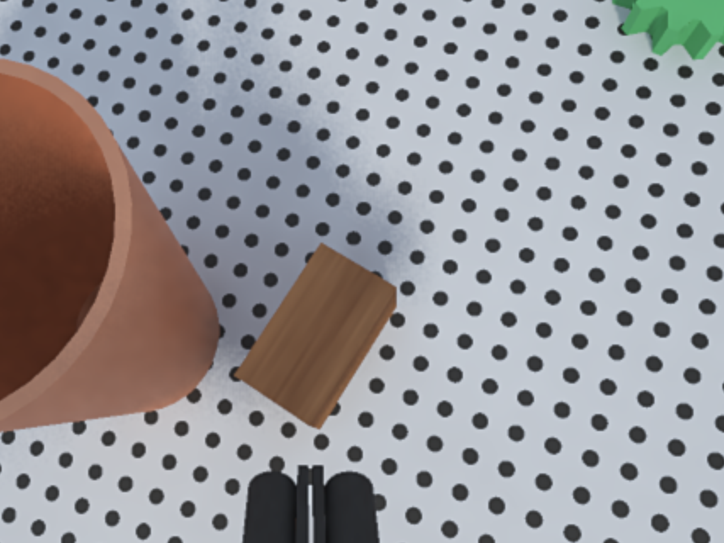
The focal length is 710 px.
Query: How much should the end effector move right or left, up or down, and forward or back to get to the gear located at (687,5)?
(A) 118 mm right, 75 mm up and 135 mm forward
(B) 118 mm left, 75 mm up and 135 mm forward
(C) 118 mm left, 75 mm down and 135 mm forward
(D) 118 mm right, 75 mm down and 135 mm forward
Result: A
Query: How much should the end effector move right or left, up or down, and forward or back to get to point (27,50)?
(A) 107 mm left, 55 mm down and 173 mm forward
(B) 107 mm right, 55 mm up and 173 mm forward
(C) 107 mm left, 55 mm up and 173 mm forward
(D) 107 mm right, 55 mm down and 173 mm forward
Result: C
Query: Should the TCP slide left or right to align with point (673,501)?
(A) left
(B) right
Result: B
Query: The block located at (319,336) — how far ahead of the fingertips along the approach axis?
(A) 95 mm
(B) 66 mm
Result: B
Query: Moving forward 30 mm along where it's aimed, does the hand stay short of point (404,443)?
(A) Yes
(B) No
Result: A
Query: How far left or right should I steer the arm to line up with the block located at (319,336)?
Result: 3 mm right
Query: Give the horizontal offset in the image from the fingertips to point (404,443).
(A) 29 mm right
(B) 29 mm left
Result: A
Query: Along the gripper's pointing direction, would point (673,501) lie beyond a 20 mm advance?
(A) No
(B) Yes
Result: B
